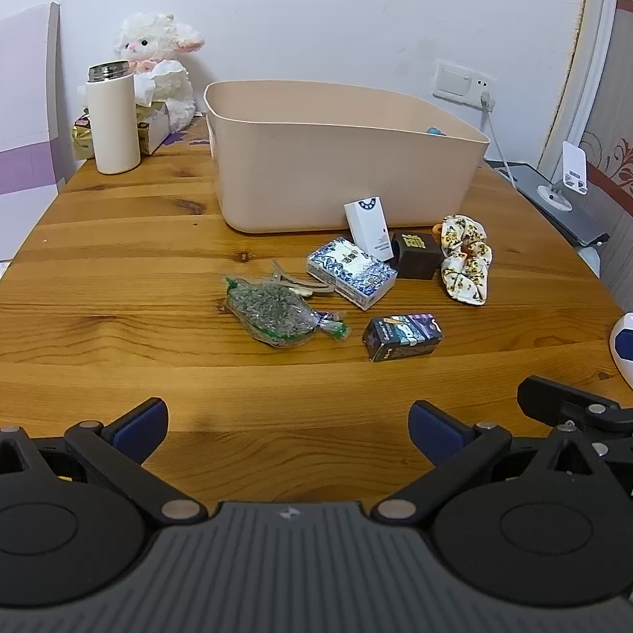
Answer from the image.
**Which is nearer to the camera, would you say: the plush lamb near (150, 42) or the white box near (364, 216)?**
white box

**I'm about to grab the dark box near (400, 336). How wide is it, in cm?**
3.0

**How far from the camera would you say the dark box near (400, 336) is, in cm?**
25.0

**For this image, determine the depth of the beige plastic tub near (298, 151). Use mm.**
282

